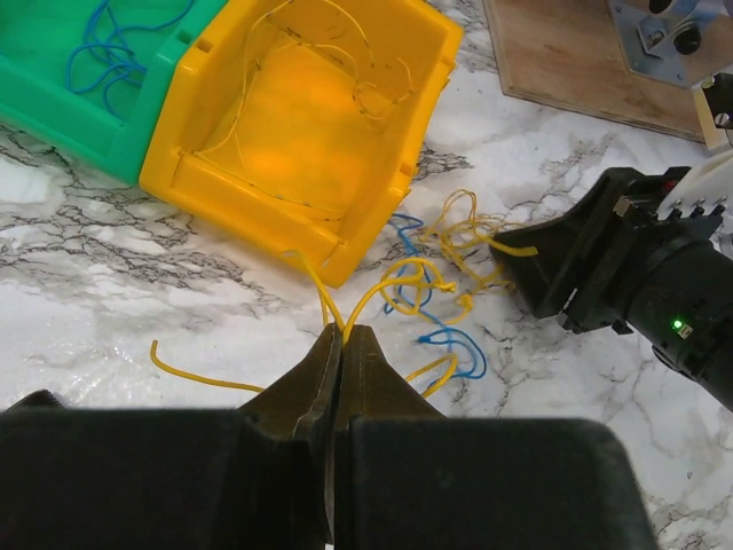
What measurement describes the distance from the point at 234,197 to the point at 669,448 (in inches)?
14.88

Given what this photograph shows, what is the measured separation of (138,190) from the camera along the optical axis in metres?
0.255

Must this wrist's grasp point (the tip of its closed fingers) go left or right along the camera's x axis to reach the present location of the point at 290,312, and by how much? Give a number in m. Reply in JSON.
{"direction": "left", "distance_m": 0.041}

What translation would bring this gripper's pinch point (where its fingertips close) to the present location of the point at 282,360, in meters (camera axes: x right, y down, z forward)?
(-0.044, 0.027, 0.109)

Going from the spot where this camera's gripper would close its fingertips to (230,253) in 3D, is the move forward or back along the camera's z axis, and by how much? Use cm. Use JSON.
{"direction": "forward", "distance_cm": 11.6}

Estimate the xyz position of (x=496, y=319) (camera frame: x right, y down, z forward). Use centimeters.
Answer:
(9.2, 2.8, 32.6)

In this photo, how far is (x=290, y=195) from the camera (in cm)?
28.8

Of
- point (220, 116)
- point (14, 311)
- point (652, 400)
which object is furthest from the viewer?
point (652, 400)

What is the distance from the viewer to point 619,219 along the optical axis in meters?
0.227

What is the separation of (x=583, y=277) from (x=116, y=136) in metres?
0.261

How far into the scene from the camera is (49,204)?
9.26 inches

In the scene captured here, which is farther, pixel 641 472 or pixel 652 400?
pixel 652 400

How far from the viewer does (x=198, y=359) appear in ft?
0.791

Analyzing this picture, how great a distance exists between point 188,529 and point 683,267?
25.5 centimetres

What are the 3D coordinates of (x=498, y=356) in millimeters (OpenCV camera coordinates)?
(91, 54, 317)

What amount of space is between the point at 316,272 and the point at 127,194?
11.6 centimetres

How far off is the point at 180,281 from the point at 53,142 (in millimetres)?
90

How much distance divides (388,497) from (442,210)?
1.045 ft

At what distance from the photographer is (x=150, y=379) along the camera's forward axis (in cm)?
22.9

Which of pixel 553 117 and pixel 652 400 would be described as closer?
pixel 652 400

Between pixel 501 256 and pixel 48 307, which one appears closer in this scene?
pixel 48 307

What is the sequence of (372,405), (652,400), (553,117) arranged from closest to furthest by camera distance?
(372,405) < (652,400) < (553,117)

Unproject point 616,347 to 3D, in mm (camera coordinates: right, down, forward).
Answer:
(203, 55, 366)

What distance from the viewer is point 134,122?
21.2cm

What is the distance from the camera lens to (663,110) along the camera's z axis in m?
0.483

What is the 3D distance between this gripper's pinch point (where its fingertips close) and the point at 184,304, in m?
0.137

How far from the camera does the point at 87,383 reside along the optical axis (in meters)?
0.218
